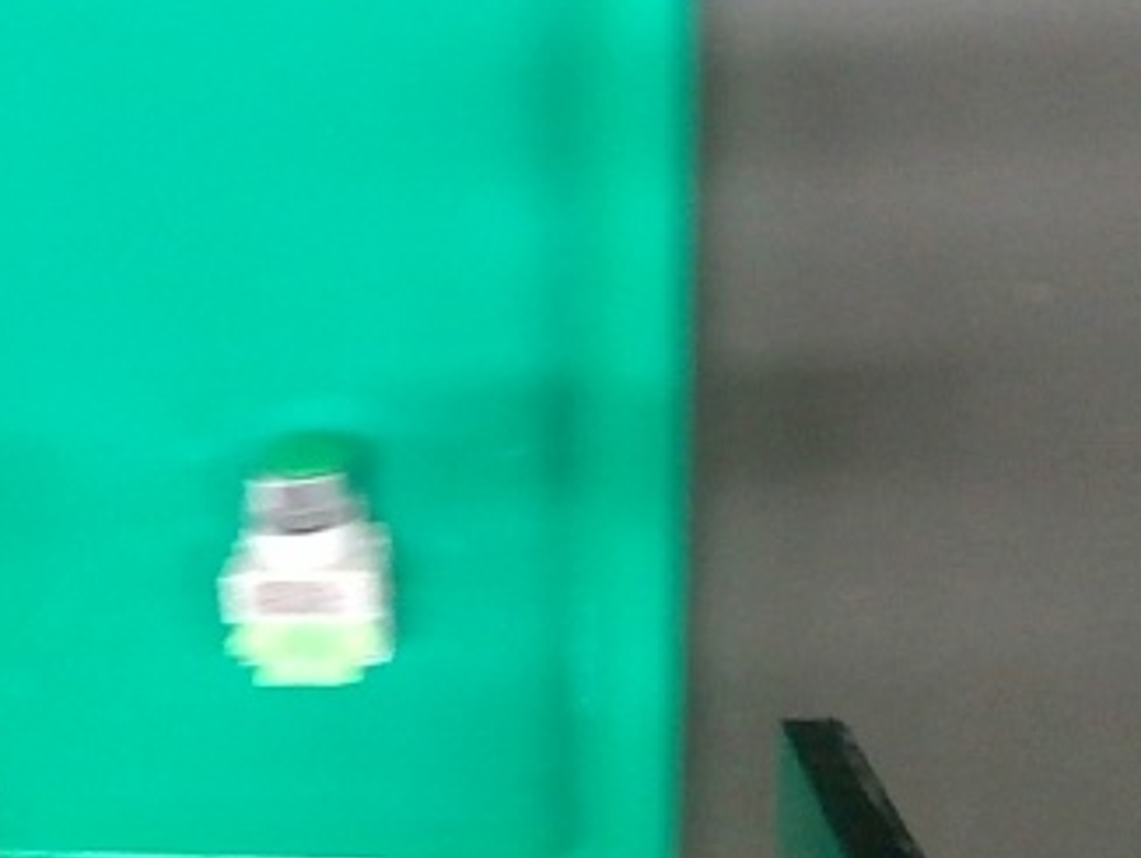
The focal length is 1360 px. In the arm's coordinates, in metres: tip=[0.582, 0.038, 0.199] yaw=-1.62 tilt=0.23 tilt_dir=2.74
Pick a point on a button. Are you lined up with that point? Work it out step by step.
Button: at (306, 586)
Spot straight below the gripper: (493, 310)
Gap right in the picture ≈ -0.049 m
Gap up in the picture ≈ -0.068 m
Picture right, in the arm's axes = (cos(yaw), sin(yaw)) = (cos(-1.62), sin(-1.62)) = (-0.049, -0.999)
Picture up, in the arm's axes = (-sin(yaw), cos(yaw)) = (0.999, -0.049)
Move = gap right × picture right + gap up × picture up = -0.049 × (-0.049, -0.999) + (-0.068) × (0.999, -0.049) = (-0.066, 0.052) m
Goal = tip + move = (0.582, 0.038) + (-0.066, 0.052) = (0.516, 0.090) m
Length of the move = √((-0.066)² + 0.052²) = 0.084 m
Lined up (within 0.02 m)? 0.084 ≥ 0.02, so no
